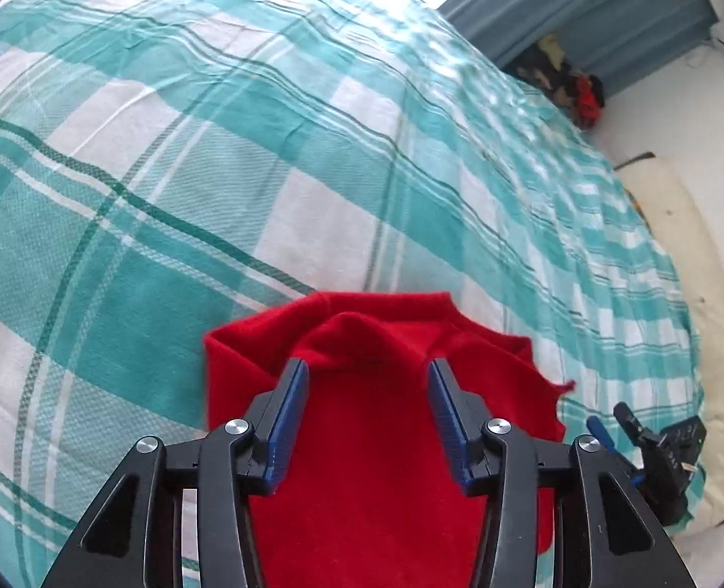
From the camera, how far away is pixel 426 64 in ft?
1.465

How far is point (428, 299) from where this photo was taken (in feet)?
0.732

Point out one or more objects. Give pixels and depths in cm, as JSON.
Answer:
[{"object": "bed", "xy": [219, 153], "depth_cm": 17.3}, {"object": "red sweater", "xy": [371, 483], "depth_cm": 15.9}]

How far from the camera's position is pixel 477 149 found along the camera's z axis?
420mm

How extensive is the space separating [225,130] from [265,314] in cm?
13.1

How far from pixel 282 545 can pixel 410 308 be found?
17.1 cm

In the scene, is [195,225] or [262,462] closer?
[262,462]

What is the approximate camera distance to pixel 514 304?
0.334m

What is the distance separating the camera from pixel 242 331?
0.486 ft

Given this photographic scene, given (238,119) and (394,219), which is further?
(394,219)

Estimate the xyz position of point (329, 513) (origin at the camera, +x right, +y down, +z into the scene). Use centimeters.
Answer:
(-1.8, 12.0, 14.0)

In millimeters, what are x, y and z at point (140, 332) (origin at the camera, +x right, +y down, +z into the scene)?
(-106, 19, 123)

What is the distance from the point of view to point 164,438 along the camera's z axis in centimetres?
11.5

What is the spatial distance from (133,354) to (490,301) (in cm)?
30.1

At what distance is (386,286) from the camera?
0.222 meters

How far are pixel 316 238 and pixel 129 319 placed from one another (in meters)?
0.124

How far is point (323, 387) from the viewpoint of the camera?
16.2 cm

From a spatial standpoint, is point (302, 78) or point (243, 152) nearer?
point (243, 152)
